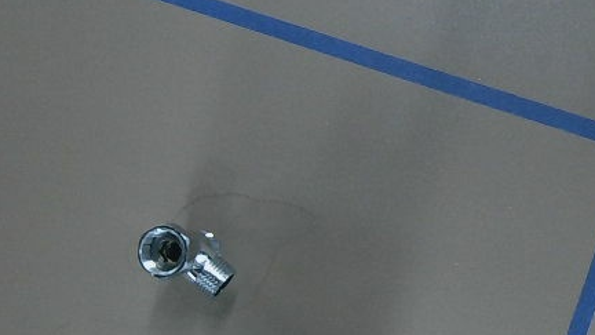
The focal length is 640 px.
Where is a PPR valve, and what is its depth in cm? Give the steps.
Position in the image: (170, 250)
Opposite edges: (139, 240), (235, 272)
Size in pixels = √((235 - 139)² + (272 - 240)²) = 101 px
Actual size ≈ 4.9 cm
Distance = focal length × actual size / size in pixels = 640 × 4.9 / 101 = 31.0 cm
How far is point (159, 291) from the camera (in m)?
0.357
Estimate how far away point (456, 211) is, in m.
0.347
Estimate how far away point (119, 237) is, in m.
0.357
